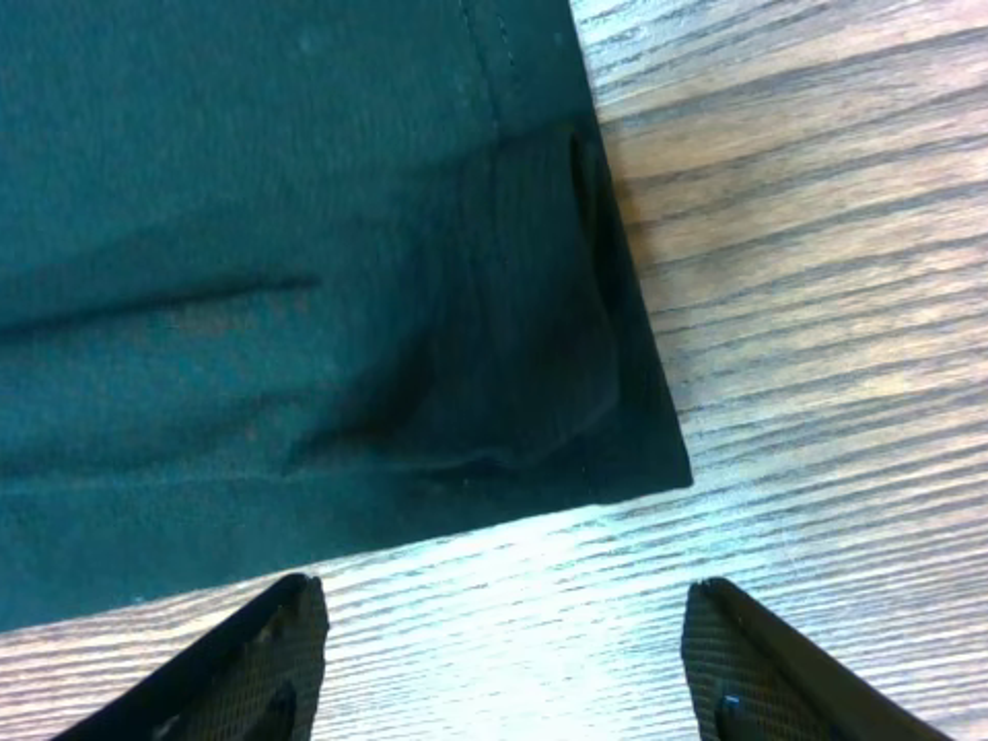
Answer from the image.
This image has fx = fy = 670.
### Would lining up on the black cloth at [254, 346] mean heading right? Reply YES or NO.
NO

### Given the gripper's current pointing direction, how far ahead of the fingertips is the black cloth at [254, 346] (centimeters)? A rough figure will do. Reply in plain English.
Only counting the approach direction, the black cloth at [254, 346] is forward of the fingertip plane by 6 cm.

